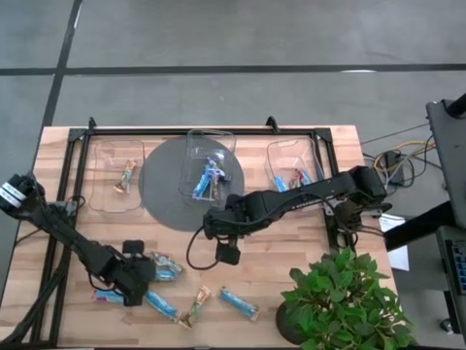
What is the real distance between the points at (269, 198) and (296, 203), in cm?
5.6
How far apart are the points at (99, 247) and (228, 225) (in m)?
0.31
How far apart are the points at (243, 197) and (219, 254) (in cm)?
17.9
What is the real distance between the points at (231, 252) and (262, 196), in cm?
20.2
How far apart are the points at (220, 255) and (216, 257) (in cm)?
1.2
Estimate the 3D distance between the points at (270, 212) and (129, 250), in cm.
46.3
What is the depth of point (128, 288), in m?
0.74
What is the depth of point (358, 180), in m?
0.69
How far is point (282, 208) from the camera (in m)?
0.65
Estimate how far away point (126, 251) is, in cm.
92.0
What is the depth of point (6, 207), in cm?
66.2
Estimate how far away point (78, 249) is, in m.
0.71
